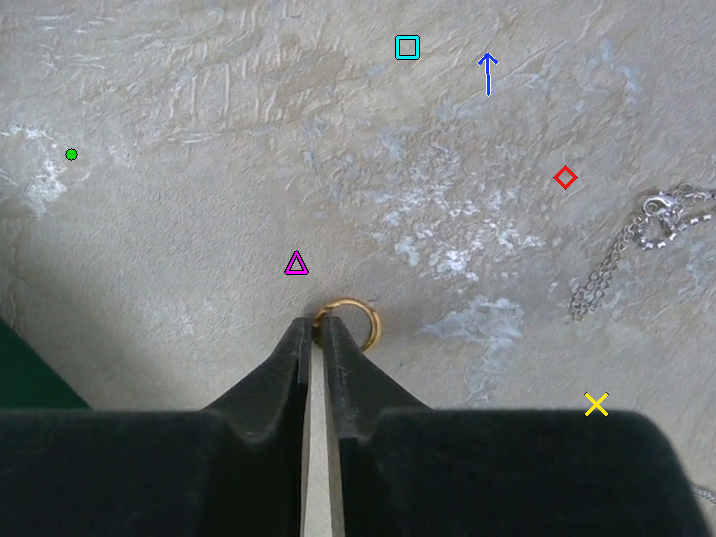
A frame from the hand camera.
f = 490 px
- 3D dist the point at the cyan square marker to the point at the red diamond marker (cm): 6
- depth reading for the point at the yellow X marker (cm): 17
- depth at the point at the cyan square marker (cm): 13
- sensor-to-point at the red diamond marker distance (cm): 14
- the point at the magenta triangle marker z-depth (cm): 14
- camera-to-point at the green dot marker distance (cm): 13
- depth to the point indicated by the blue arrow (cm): 13
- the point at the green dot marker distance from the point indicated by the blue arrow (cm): 11
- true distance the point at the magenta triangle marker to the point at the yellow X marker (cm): 11
